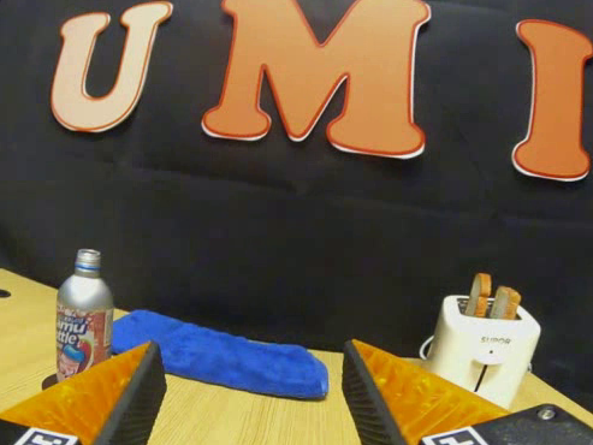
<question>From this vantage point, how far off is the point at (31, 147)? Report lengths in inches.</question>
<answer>26.6 inches.</answer>
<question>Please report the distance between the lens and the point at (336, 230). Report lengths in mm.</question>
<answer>585 millimetres.</answer>
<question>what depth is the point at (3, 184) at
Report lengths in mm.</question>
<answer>682 millimetres.</answer>
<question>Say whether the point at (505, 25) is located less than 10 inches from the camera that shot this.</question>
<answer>No.</answer>
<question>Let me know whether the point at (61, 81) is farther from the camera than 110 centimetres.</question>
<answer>No.</answer>
